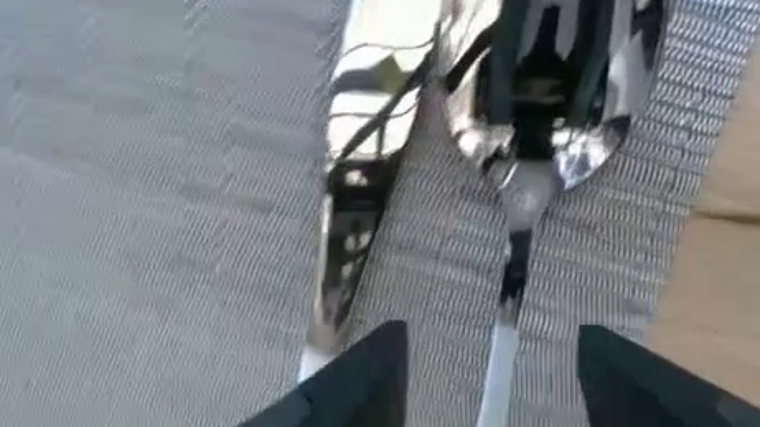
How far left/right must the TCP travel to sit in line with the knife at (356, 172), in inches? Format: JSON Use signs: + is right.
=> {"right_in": -1.3}
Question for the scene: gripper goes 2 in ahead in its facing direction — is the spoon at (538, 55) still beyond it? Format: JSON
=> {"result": false}
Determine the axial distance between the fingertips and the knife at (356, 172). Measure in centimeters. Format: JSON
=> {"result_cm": 3.3}
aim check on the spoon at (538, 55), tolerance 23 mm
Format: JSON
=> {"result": false}
